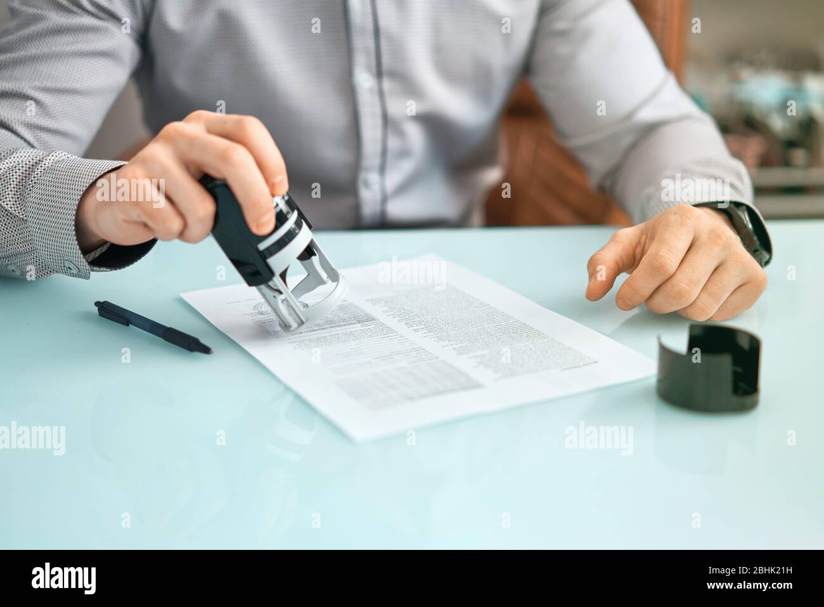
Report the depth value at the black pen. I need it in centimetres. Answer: 88.3cm.
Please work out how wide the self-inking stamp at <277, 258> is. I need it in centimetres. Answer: 6.0cm.
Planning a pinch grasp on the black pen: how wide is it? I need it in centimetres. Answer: 0.9cm.
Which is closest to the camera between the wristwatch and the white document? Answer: The white document.
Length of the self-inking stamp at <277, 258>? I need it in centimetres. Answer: 12.7cm.
